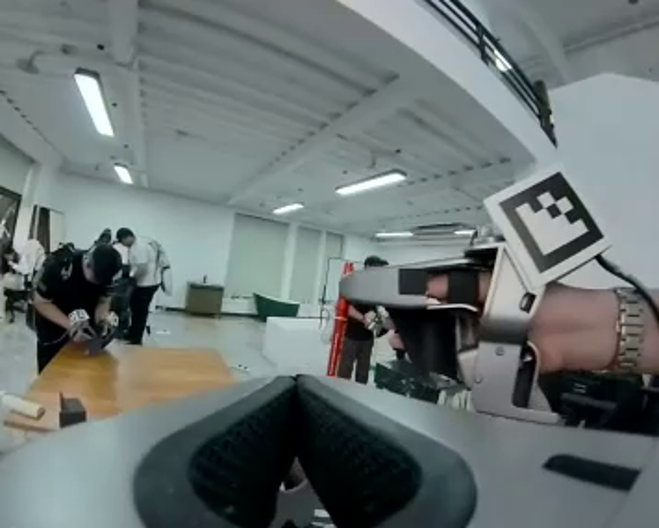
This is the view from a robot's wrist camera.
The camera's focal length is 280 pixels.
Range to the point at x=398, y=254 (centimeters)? 623.6 centimeters
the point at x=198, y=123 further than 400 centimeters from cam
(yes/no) No
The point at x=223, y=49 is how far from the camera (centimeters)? 164.4 centimeters
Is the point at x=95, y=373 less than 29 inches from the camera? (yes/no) No
